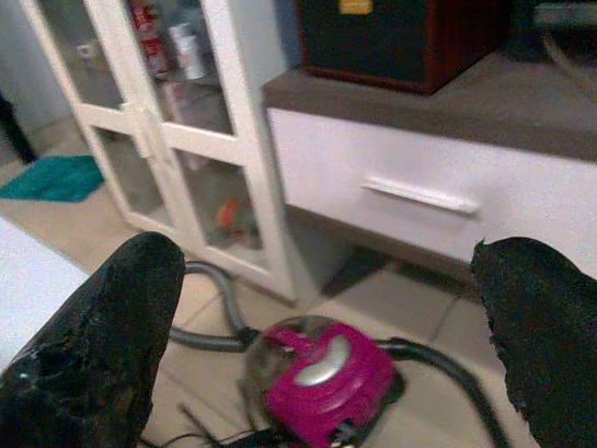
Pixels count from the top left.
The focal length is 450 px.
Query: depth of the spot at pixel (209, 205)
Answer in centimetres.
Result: 103.5 cm
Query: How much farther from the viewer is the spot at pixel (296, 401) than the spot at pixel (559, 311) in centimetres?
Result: 62.7 cm
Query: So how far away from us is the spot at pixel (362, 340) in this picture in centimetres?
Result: 74.4 cm
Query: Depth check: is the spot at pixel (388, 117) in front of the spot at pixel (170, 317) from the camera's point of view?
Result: No
